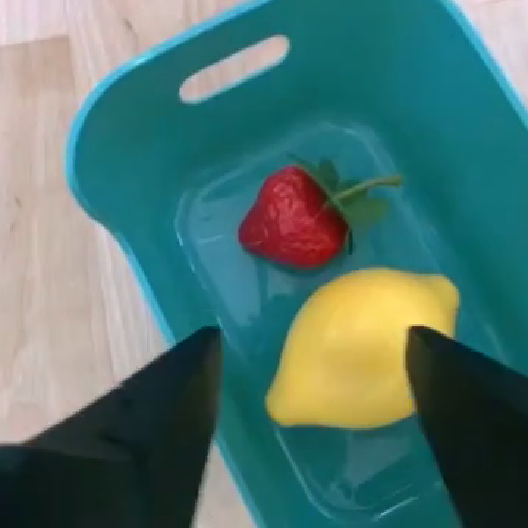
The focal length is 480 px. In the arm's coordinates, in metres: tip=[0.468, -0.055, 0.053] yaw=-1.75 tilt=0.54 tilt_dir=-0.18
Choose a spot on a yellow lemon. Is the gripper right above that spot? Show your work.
Yellow lemon: pixel (341, 380)
Spot straight below the gripper: (318, 351)
Offset right in the picture ≈ 0.005 m
Offset up in the picture ≈ -0.007 m
Picture right, in the arm's axes = (cos(yaw), sin(yaw)) = (cos(-1.75), sin(-1.75)) = (-0.178, -0.984)
Picture up, in the arm's axes = (-sin(yaw), cos(yaw)) = (0.984, -0.178)
Move = offset right × picture right + offset up × picture up = 0.005 × (-0.178, -0.984) + (-0.007) × (0.984, -0.178) = (-0.008, -0.004) m
Goal = tip + move = (0.468, -0.055) + (-0.008, -0.004) = (0.460, -0.059) m
Length of the move = √((-0.008)² + (-0.004)²) = 0.009 m
Lined up (within 0.02 m)? 0.009 < 0.02, so yes
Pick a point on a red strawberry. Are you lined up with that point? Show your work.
Red strawberry: pixel (295, 232)
Spot straight below the gripper: (318, 351)
Offset right in the picture ≈ -0.005 m
Offset up in the picture ≈ 0.034 m
Picture right, in the arm's axes = (cos(yaw), sin(yaw)) = (cos(-1.75), sin(-1.75)) = (-0.178, -0.984)
Picture up, in the arm's axes = (-sin(yaw), cos(yaw)) = (0.984, -0.178)
Move = offset right × picture right + offset up × picture up = -0.005 × (-0.178, -0.984) + 0.034 × (0.984, -0.178) = (0.034, -0.001) m
Goal = tip + move = (0.468, -0.055) + (0.034, -0.001) = (0.502, -0.056) m
Length of the move = √(0.034² + (-0.001)²) = 0.034 m
Lined up (within 0.02 m)? 0.034 ≥ 0.02, so no
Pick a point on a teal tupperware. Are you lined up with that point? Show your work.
Teal tupperware: pixel (386, 97)
Spot straight below the gripper: (318, 351)
Offset right in the picture ≈ 0.025 m
Offset up in the picture ≈ 0.078 m
Picture right, in the arm's axes = (cos(yaw), sin(yaw)) = (cos(-1.75), sin(-1.75)) = (-0.178, -0.984)
Picture up, in the arm's axes = (-sin(yaw), cos(yaw)) = (0.984, -0.178)
Move = offset right × picture right + offset up × picture up = 0.025 × (-0.178, -0.984) + 0.078 × (0.984, -0.178) = (0.072, -0.038) m
Goal = tip + move = (0.468, -0.055) + (0.072, -0.038) = (0.540, -0.093) m
Length of the move = √(0.072² + (-0.038)²) = 0.081 m
Lined up (within 0.02 m)? 0.081 ≥ 0.02, so no
